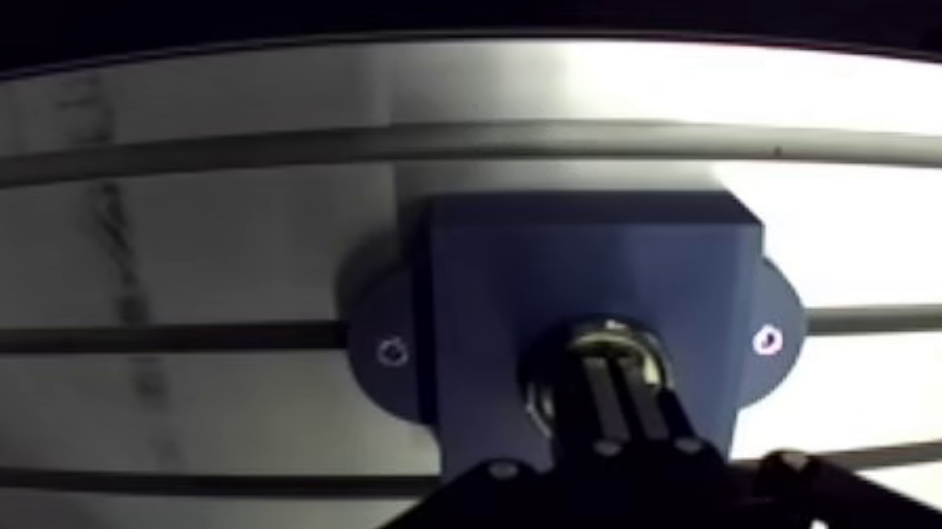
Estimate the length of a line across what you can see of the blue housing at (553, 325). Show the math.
True span: about 11.6 cm
Edge pixels: (346, 345), (799, 303)
Span in the image = sqrt((799 - 346)^2 + (345 - 303)^2) = 455 px
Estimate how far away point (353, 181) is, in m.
0.19
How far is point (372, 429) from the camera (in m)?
0.22
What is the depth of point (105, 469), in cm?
22.5
